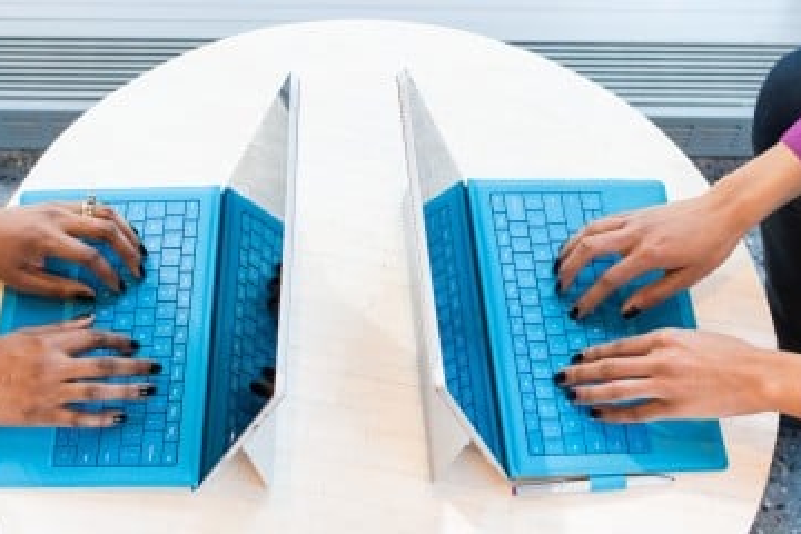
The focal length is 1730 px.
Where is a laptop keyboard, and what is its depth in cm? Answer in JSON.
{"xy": [152, 332], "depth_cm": 169.4}
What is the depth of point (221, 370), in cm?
165.5
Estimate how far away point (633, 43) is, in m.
2.462
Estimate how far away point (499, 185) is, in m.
1.797
